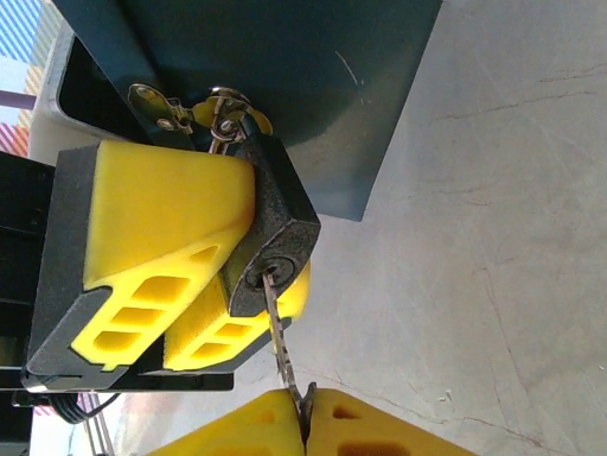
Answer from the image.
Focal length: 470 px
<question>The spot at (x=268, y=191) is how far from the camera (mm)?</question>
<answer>The spot at (x=268, y=191) sits about 99 mm away.</answer>
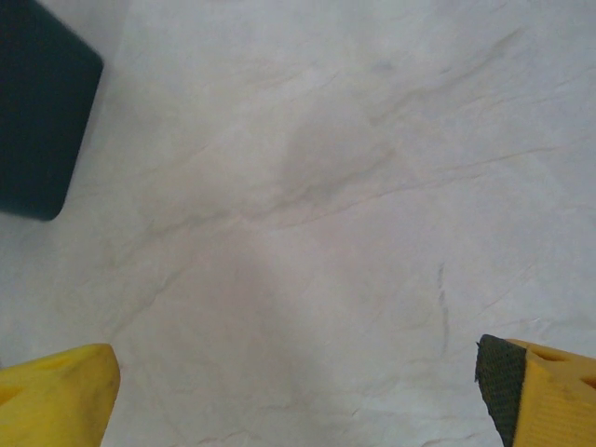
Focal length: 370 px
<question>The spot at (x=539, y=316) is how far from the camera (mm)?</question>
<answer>The spot at (x=539, y=316) sits about 177 mm away.</answer>
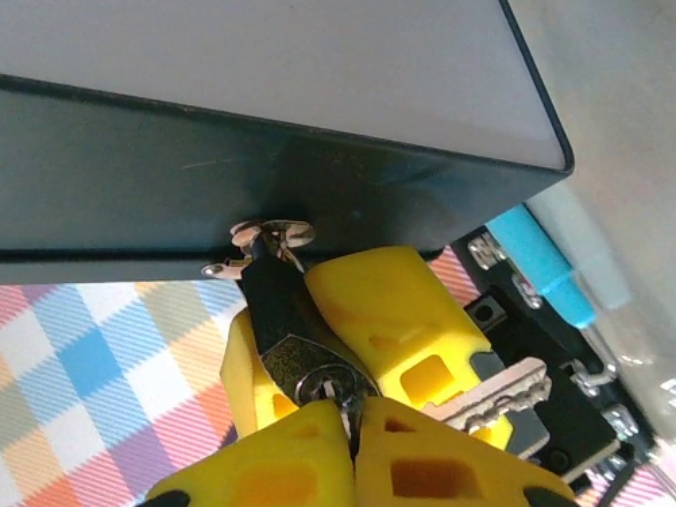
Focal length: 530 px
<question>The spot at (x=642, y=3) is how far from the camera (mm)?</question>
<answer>The spot at (x=642, y=3) sits about 133 mm away.</answer>
